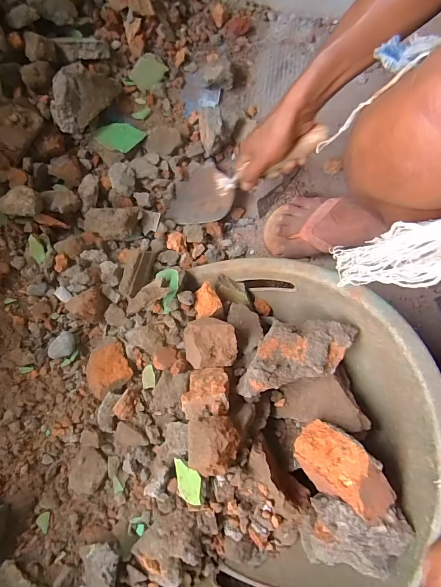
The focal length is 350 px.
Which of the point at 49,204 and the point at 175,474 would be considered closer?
the point at 175,474

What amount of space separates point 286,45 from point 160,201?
39.3 cm

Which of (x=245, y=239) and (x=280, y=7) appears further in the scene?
(x=280, y=7)

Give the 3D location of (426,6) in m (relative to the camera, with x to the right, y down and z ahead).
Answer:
(0.197, -0.284, 0.362)

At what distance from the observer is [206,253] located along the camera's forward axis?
55.3 centimetres

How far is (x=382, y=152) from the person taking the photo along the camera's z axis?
0.22 m

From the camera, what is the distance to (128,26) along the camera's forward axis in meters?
0.55

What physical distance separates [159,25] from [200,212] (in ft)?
1.08

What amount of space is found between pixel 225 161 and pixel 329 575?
0.59 metres

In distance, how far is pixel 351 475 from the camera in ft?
1.38

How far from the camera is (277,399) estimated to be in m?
0.50

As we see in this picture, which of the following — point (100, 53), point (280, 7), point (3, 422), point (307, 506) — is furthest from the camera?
point (280, 7)

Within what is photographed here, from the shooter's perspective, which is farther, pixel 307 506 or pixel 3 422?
pixel 307 506

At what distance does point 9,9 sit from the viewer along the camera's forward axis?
0.47m

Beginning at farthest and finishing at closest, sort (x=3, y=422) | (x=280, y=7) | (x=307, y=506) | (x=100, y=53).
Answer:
(x=280, y=7) → (x=100, y=53) → (x=307, y=506) → (x=3, y=422)

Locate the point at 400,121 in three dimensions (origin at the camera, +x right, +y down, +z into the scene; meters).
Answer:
(0.098, -0.098, 0.208)

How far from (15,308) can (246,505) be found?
403 mm

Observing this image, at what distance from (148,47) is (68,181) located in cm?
28.3

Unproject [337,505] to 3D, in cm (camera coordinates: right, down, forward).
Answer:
(12.2, 23.0, 42.3)

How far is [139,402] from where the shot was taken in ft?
1.55

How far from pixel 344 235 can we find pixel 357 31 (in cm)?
25.9

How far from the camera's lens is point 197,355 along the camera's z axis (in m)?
0.45

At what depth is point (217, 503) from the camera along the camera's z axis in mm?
445
